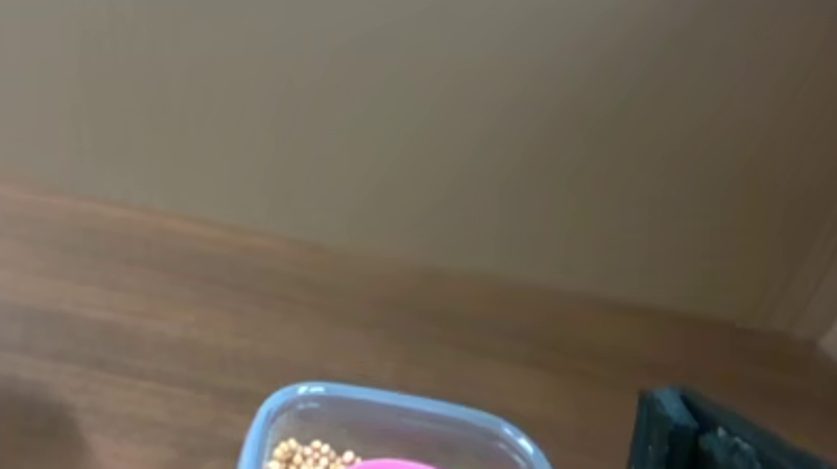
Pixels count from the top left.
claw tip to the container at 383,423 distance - 31.0 cm
